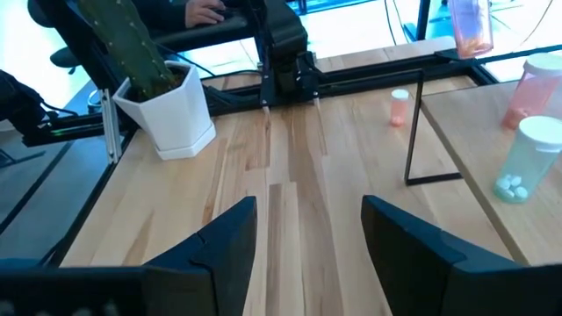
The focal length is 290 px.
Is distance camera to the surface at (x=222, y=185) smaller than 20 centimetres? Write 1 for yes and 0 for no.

0

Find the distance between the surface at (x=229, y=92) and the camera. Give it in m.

about 0.656 metres

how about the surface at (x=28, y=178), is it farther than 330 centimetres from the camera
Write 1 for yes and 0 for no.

0

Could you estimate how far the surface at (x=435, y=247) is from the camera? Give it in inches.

about 2.6 inches

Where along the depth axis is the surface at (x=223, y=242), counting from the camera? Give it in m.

about 0.069 metres

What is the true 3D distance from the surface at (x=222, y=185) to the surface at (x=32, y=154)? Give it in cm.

about 262.1 centimetres

